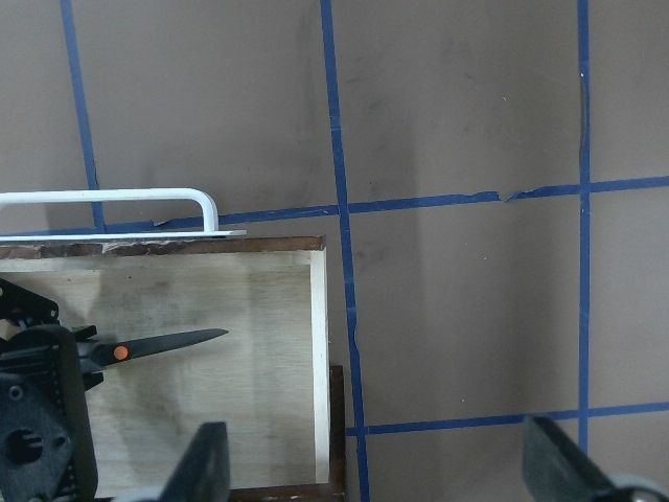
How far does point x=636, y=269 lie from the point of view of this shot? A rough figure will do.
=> 49 cm.
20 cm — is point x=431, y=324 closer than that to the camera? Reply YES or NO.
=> NO.
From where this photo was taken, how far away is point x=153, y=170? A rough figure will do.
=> 47 cm.
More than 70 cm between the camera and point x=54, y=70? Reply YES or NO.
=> NO.
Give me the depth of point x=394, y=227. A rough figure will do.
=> 48 cm.
